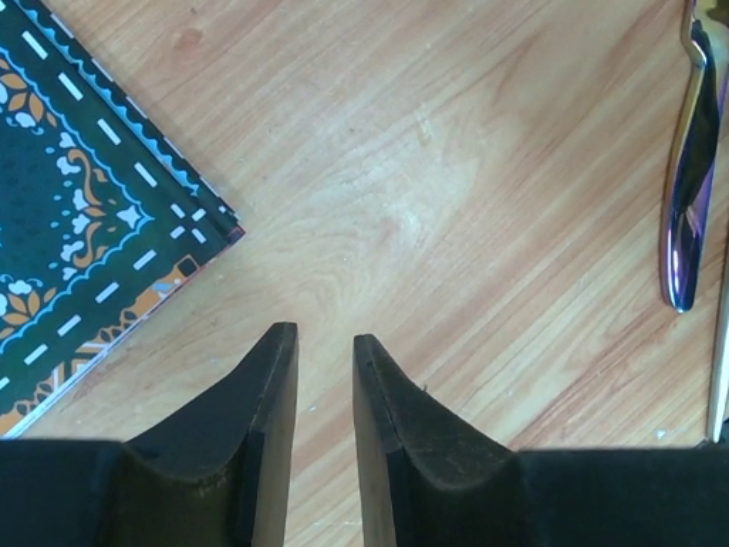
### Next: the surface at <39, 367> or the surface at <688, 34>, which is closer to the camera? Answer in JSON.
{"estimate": "surface at <39, 367>"}

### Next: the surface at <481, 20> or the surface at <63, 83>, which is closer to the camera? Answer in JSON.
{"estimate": "surface at <63, 83>"}

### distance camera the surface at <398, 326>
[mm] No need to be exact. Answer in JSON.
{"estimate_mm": 227}

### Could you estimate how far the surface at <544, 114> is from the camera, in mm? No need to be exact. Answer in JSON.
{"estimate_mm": 223}

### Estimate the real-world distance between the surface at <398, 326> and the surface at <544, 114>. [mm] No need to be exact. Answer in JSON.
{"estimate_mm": 92}

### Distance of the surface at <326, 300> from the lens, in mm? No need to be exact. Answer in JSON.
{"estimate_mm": 217}

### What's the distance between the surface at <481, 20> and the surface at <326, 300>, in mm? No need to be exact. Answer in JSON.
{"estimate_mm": 109}

